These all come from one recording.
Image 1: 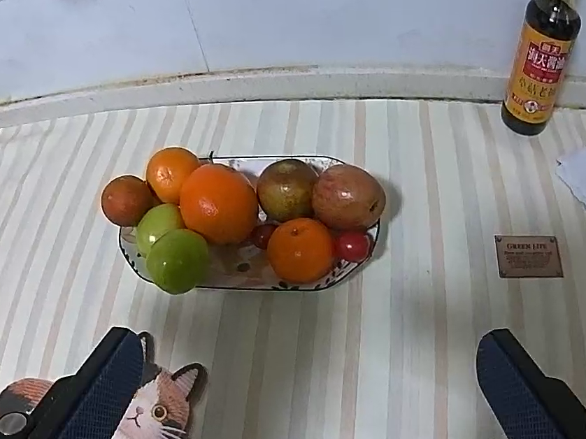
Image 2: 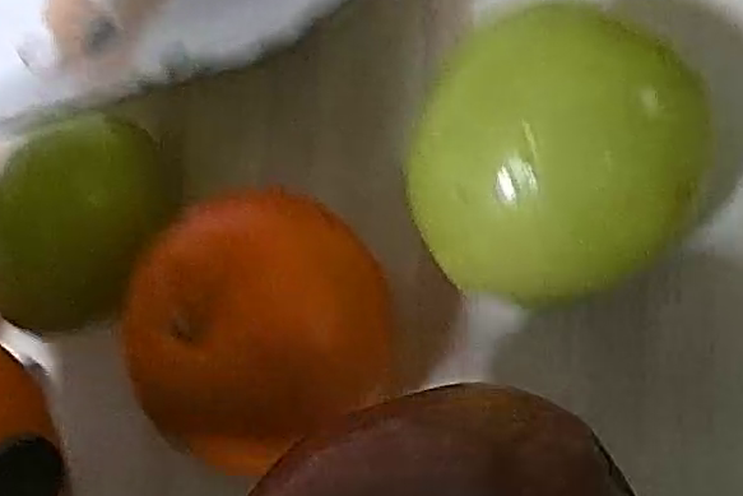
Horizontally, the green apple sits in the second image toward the right.
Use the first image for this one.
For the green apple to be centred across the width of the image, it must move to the right.
